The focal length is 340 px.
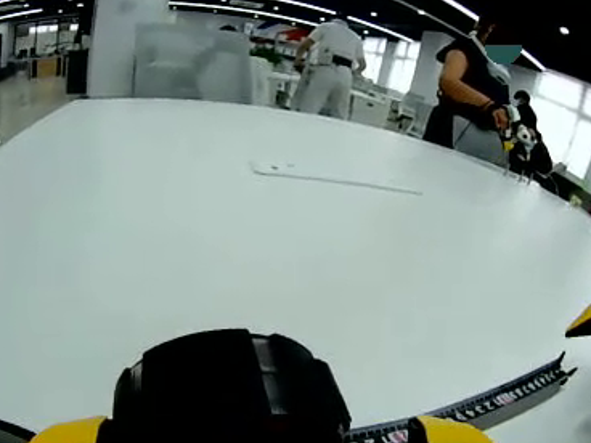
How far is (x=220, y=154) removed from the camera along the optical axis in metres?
0.523

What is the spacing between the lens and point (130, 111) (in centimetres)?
72.6

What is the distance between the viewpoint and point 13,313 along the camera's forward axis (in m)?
0.165

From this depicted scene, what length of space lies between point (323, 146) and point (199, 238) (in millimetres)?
474

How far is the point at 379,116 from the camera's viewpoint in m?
3.554

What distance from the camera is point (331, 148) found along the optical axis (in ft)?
2.356

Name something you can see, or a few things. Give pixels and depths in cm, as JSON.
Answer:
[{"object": "case", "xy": [232, 424], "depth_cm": 7.6}]

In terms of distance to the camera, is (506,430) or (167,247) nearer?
(506,430)

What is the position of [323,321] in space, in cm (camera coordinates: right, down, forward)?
(2.1, 7.2, 23.6)

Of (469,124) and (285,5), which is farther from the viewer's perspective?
(285,5)

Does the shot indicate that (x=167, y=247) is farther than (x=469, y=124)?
No

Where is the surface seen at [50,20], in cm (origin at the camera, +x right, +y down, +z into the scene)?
(-373.6, -340.7, 362.3)

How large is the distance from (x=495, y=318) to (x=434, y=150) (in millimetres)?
966

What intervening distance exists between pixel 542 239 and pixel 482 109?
0.865 meters

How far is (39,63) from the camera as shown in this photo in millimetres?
3840

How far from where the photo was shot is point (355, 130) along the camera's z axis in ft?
3.315

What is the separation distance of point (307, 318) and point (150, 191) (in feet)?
0.781

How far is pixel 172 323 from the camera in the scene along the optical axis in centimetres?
20.1
